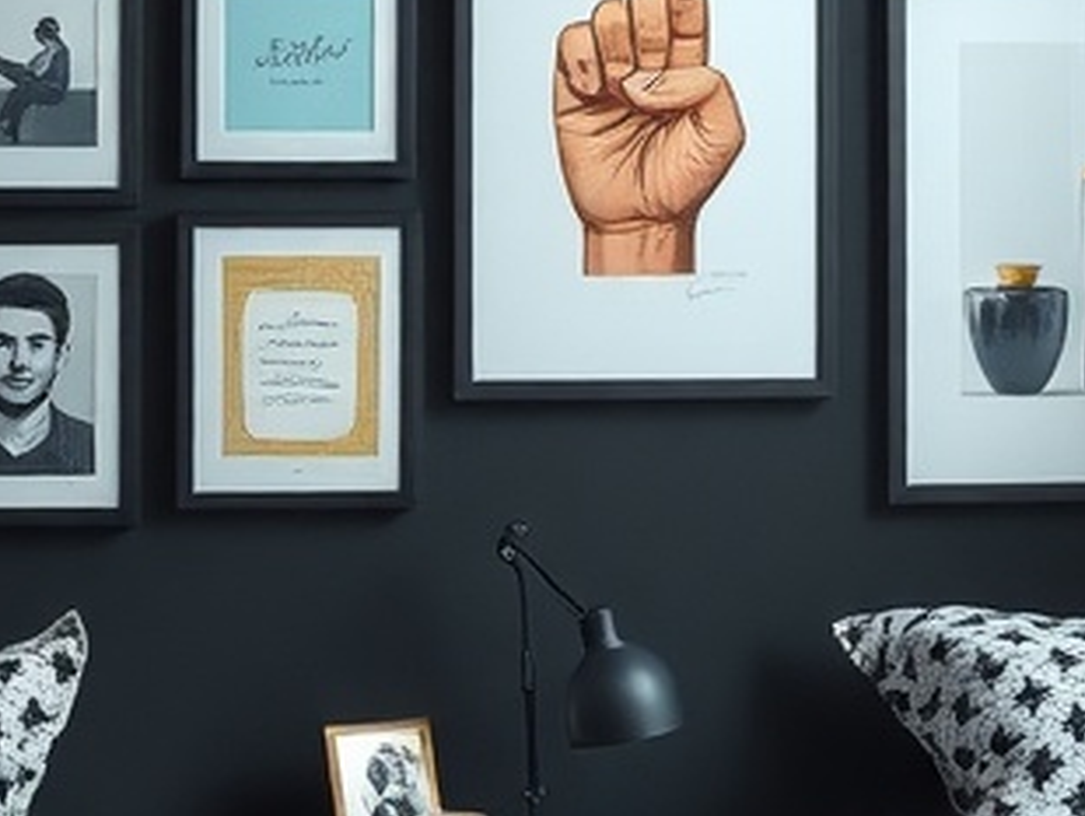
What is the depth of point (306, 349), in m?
3.568
